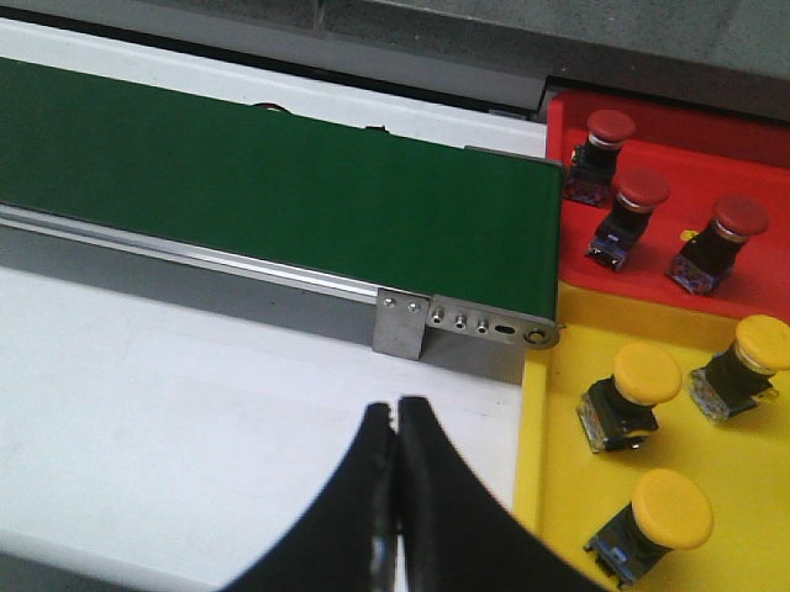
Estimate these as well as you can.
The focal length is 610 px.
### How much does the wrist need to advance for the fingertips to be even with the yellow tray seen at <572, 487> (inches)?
~8.1 in

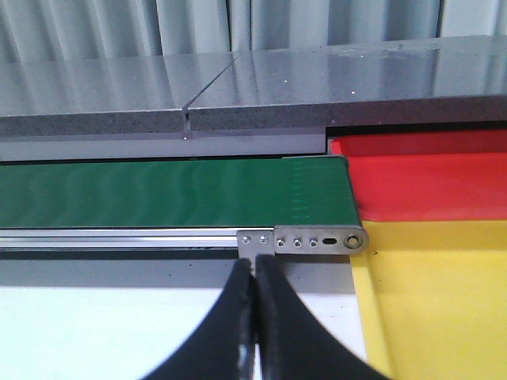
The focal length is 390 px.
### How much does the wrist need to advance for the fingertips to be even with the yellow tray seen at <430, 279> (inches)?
~8.4 in

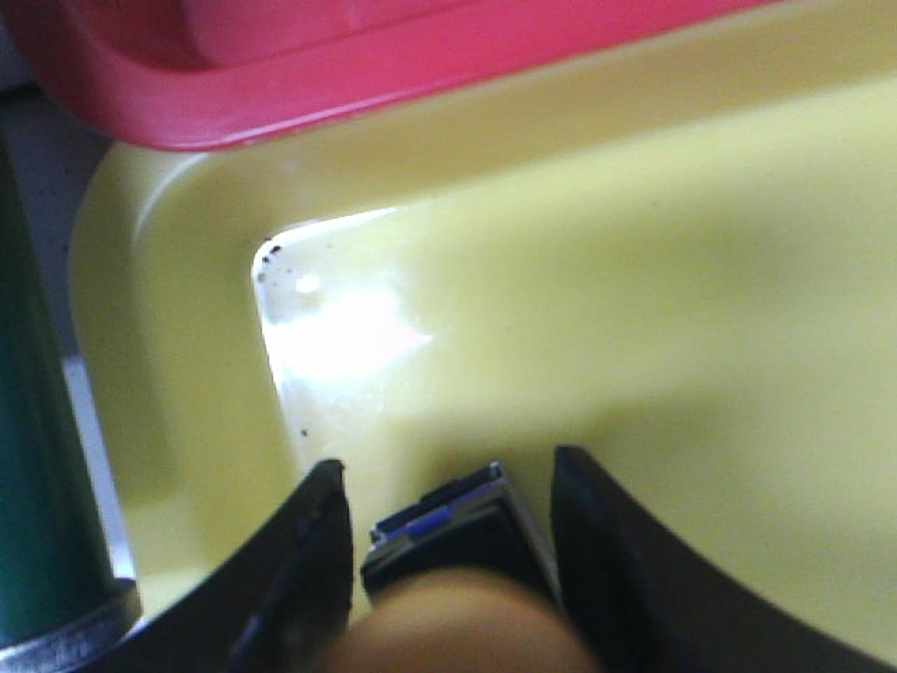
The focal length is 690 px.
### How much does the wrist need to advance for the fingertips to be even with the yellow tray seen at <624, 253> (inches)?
~2.0 in

